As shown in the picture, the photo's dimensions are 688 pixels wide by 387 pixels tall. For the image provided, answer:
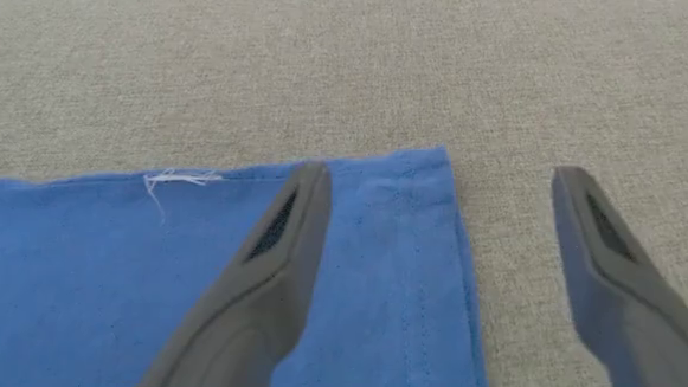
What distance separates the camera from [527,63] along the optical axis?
25.0cm

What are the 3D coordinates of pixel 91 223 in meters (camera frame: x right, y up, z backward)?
(-0.082, -0.009, -0.212)

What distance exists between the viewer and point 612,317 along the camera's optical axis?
0.254 feet

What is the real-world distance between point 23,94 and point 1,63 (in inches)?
1.29

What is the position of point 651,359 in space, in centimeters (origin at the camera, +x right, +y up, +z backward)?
(3.7, -2.0, -6.9)

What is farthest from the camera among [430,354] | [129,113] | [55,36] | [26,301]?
[55,36]

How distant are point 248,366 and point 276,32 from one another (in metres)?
0.228

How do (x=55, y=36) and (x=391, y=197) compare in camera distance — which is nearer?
(x=391, y=197)

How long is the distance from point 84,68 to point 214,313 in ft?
0.750

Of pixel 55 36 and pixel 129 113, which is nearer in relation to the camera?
pixel 129 113

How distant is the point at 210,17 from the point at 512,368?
22.9 cm

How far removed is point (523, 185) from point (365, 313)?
0.072m

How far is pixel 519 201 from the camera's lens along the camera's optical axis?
7.79 inches

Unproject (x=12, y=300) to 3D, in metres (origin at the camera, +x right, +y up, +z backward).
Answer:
(-0.097, -0.031, -0.197)

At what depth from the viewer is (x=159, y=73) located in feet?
0.879

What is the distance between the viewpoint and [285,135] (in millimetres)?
231

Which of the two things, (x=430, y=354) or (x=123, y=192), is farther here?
(x=123, y=192)

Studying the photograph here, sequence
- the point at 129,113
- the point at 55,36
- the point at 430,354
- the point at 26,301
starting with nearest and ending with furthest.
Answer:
the point at 430,354
the point at 26,301
the point at 129,113
the point at 55,36

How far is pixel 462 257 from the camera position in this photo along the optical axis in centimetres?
18.5

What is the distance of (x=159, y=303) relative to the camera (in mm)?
190

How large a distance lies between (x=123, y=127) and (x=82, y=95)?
33 mm

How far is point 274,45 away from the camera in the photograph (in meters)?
0.276

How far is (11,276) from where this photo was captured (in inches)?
7.97
